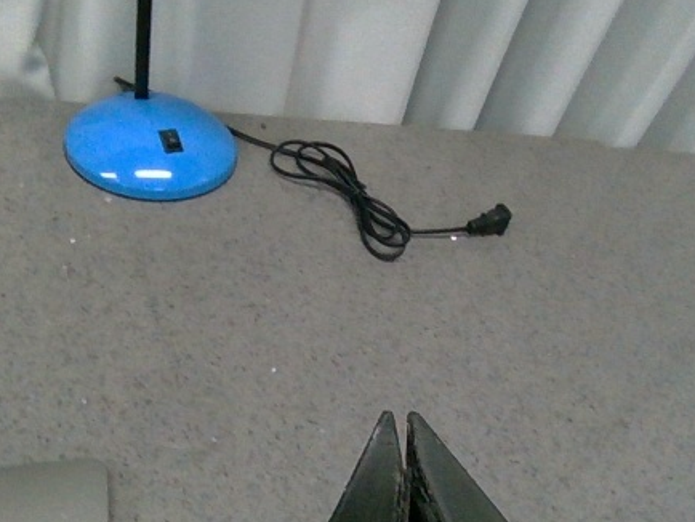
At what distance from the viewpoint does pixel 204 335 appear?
406 millimetres

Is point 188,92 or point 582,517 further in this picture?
point 188,92

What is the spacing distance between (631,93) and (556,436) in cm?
47.7

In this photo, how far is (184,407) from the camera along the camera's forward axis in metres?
0.363

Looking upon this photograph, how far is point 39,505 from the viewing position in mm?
294

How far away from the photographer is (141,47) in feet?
1.670

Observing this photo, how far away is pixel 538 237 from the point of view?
581 mm

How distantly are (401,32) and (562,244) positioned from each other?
0.819 feet

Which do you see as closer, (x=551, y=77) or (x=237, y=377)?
(x=237, y=377)

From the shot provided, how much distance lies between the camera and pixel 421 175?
0.616m

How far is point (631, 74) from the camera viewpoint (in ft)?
2.362

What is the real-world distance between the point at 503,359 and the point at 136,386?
0.818ft

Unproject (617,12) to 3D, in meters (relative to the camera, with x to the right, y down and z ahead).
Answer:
(0.284, -0.262, 0.683)

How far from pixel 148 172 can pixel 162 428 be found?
22.0 cm

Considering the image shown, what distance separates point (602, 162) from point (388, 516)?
720mm

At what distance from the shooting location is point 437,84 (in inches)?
26.83

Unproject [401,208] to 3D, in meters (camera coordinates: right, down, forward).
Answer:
(0.047, -0.045, 0.566)

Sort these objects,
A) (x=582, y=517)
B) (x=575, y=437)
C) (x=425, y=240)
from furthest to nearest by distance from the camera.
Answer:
(x=425, y=240)
(x=575, y=437)
(x=582, y=517)

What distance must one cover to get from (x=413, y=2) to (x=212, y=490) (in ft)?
1.532

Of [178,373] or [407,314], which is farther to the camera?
[407,314]

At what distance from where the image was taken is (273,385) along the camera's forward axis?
390 millimetres

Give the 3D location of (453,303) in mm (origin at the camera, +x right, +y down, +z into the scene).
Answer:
(81, 33, 488)

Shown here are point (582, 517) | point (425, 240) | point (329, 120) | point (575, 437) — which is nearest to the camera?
point (582, 517)
